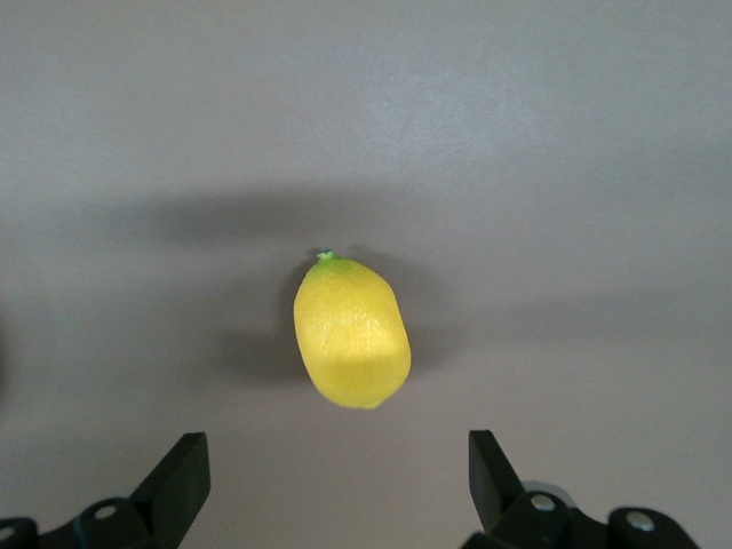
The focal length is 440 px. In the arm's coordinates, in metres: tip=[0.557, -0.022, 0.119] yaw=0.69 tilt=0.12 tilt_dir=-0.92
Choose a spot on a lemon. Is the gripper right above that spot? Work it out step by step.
Lemon: at (352, 335)
Going straight down, the gripper lands at: (346, 365)
Offset right in the picture ≈ 0.004 m
Offset up in the picture ≈ 0.015 m
Picture right, in the arm's axes = (cos(yaw), sin(yaw)) = (cos(0.69), sin(0.69)) = (0.771, 0.637)
Picture up, in the arm's axes = (-sin(yaw), cos(yaw)) = (-0.637, 0.771)
Move = offset right * picture right + offset up * picture up = 0.004 * (0.771, 0.637) + 0.015 * (-0.637, 0.771) = (-0.006, 0.014) m
Target = tip + move = (0.557, -0.022) + (-0.006, 0.014) = (0.551, -0.008) m
Length of the move = sqrt((-0.006)^2 + 0.014^2) = 0.015 m
Lined up (within 0.02 m)? 0.015 < 0.02, so yes
